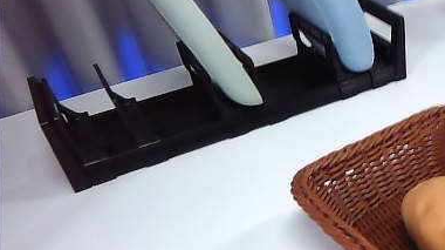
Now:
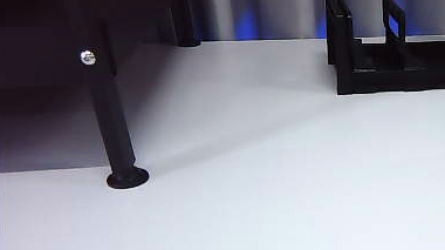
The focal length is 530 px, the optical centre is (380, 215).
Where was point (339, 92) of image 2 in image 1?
[75, 189]
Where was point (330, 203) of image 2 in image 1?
out of view
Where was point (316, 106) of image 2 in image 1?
[52, 217]
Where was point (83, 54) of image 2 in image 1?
out of view
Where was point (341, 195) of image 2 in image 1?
out of view
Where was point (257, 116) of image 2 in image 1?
out of view
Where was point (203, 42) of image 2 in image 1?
out of view
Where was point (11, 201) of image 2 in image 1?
out of view
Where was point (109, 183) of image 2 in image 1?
out of view
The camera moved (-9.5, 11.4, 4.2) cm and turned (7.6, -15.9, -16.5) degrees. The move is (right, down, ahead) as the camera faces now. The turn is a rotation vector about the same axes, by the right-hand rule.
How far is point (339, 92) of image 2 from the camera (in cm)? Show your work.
In image 1: (75, 189)
Lens distortion: small
Without the rotation = (75, 189) rotated by (-7.6, 15.9, 16.5) degrees = (255, 201)
Parallax in y = 201 - 92 = 109 px
Pixels from centre = 201 - 215 = -14 px
Depth = (focal length × move down - pixels from centre × move ahead) / parallax = (530 × 11.4 - (-14) × 4.2) / 109 = (6042 - (-58.8)) / 109 = 6100.8 / 109 = 56.0 cm
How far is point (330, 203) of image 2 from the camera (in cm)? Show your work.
In image 1: out of view, so can't triangulate
Estimated depth ≈ 37.7 cm
